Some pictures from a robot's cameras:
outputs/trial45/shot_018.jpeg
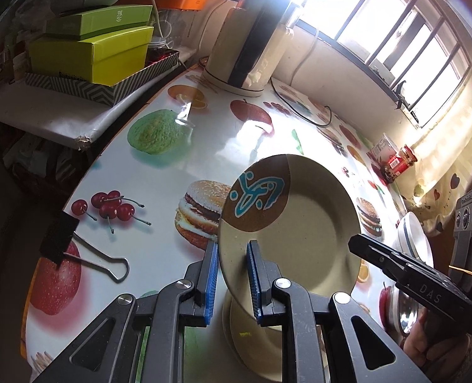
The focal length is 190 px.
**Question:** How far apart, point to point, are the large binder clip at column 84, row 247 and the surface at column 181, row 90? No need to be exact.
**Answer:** 284 millimeters

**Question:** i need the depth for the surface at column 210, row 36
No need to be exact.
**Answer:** 432 millimeters

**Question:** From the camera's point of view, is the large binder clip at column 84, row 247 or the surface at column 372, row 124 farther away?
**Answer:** the surface at column 372, row 124

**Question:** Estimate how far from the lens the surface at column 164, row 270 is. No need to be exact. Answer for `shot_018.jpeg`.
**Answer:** 149 millimeters

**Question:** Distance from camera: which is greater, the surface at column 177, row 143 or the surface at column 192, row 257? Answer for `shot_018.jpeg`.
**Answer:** the surface at column 177, row 143

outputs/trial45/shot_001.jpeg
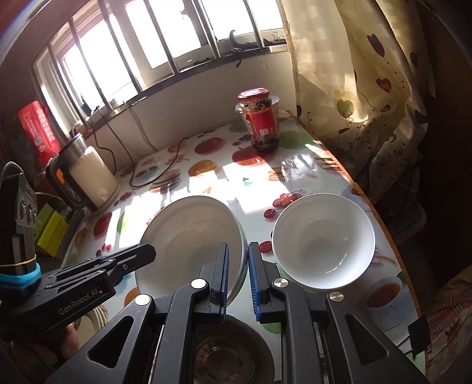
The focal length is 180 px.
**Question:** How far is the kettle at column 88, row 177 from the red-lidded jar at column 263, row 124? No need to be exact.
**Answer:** 485 millimeters

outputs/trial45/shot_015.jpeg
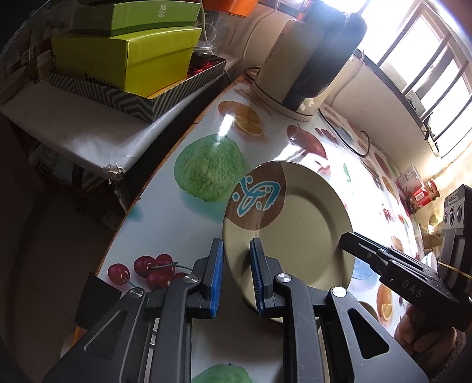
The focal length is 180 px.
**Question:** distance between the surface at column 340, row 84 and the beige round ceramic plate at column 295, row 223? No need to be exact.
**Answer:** 509 millimeters

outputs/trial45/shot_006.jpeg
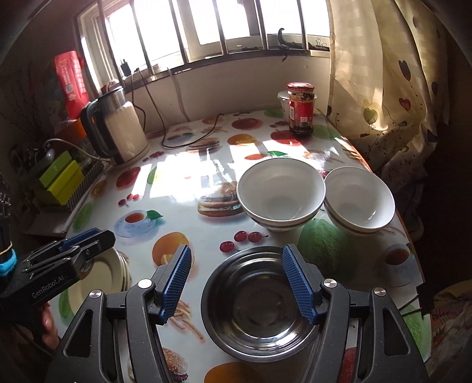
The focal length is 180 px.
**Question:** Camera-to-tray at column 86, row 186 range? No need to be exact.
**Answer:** 457 millimeters

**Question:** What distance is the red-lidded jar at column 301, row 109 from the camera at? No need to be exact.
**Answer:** 365 millimeters

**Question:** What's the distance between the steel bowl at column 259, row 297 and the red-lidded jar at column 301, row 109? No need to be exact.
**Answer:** 391 millimeters

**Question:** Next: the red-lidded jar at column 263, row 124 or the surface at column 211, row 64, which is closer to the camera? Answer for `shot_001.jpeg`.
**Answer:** the red-lidded jar at column 263, row 124

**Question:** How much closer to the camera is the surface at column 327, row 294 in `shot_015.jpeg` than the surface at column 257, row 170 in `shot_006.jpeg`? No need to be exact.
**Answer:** 183 millimeters

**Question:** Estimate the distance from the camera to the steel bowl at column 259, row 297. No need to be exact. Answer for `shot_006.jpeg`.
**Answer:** 191 millimeters

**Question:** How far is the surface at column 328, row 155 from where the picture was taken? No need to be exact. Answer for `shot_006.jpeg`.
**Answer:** 353 millimeters

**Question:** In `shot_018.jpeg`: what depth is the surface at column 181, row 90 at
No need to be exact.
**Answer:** 295 millimeters

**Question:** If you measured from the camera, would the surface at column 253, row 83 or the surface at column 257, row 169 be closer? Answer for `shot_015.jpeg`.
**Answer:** the surface at column 257, row 169

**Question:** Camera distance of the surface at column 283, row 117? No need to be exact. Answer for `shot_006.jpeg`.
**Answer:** 500 millimeters

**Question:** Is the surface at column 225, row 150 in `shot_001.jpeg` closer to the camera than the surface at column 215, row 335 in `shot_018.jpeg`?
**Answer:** no

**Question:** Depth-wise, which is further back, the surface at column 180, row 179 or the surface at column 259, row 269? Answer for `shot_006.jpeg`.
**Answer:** the surface at column 180, row 179

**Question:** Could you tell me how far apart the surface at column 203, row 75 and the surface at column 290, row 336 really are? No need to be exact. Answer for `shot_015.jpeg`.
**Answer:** 310 millimeters

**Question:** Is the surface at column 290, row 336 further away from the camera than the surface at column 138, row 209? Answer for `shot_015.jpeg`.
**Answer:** no

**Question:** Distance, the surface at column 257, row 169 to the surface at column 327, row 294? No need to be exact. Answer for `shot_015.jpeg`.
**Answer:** 105 millimeters

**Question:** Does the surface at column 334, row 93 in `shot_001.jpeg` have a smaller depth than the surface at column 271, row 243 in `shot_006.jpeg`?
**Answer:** no

